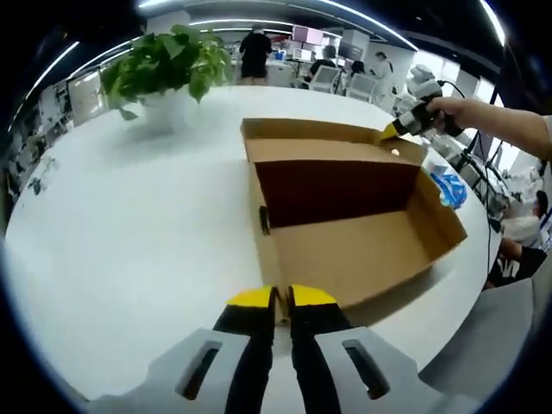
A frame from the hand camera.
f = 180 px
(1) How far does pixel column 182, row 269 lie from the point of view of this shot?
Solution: Approximately 18.4 centimeters.
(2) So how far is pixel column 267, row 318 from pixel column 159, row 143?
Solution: It comes to 46.0 centimeters.
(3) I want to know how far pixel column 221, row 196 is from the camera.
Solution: I'd say 27.1 centimeters.
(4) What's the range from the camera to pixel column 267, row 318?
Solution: It's about 7.4 centimeters away.
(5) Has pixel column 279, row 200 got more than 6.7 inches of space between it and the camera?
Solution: Yes.
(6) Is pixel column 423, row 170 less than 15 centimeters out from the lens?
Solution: No.
